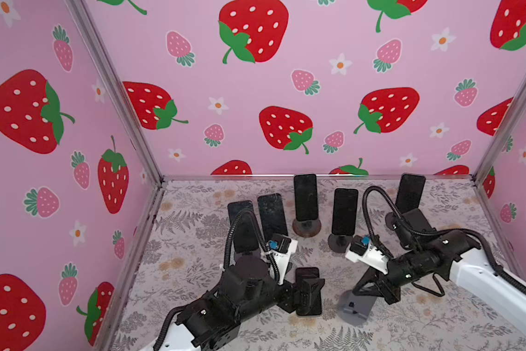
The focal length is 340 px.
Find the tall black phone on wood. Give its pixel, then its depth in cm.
(306, 201), 100.8 cm
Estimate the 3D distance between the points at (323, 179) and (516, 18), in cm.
70.5
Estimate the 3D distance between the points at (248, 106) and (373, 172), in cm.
51.3
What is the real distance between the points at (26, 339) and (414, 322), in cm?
88.8
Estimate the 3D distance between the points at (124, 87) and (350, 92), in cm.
66.8
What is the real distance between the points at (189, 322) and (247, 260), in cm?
13.3
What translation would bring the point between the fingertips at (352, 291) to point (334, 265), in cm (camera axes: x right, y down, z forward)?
-1.7, -2.0, 24.1
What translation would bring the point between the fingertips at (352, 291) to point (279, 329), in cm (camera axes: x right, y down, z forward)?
-17.4, 13.0, 12.3
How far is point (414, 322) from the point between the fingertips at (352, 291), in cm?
25.8
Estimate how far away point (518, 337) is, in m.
0.87
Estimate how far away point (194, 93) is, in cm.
101.8
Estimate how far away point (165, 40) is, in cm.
89.5
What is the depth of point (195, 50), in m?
0.92
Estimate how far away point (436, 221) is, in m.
1.11
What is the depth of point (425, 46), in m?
0.92
